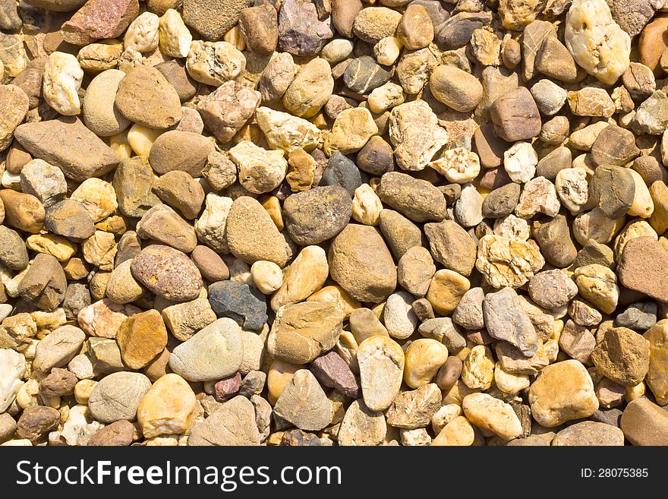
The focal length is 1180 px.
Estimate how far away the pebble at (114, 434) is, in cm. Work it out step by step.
Edges: (91, 436), (136, 436)
Actual size ~ 2.3 cm
Size in pixels = 136 - 91 = 45 px
Distance = focal length * actual size / size in pixels = 1180 * 2.3 / 45 = 60.3 cm
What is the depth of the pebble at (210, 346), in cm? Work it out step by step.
Edges: (169, 357), (243, 357)
Actual size ~ 3.8 cm
Size in pixels = 243 - 169 = 74 px
Distance = focal length * actual size / size in pixels = 1180 * 3.8 / 74 = 60.6 cm
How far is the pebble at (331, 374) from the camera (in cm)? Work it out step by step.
Edges: (323, 354), (355, 398)
Actual size ~ 2.8 cm
Size in pixels = sqrt((355 - 323)**2 + (398 - 354)**2) = 54 px
Distance = focal length * actual size / size in pixels = 1180 * 2.8 / 54 = 61.2 cm
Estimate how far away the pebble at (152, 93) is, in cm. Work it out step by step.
Edges: (114, 100), (180, 100)
Actual size ~ 3.5 cm
Size in pixels = 180 - 114 = 66 px
Distance = focal length * actual size / size in pixels = 1180 * 3.5 / 66 = 62.6 cm
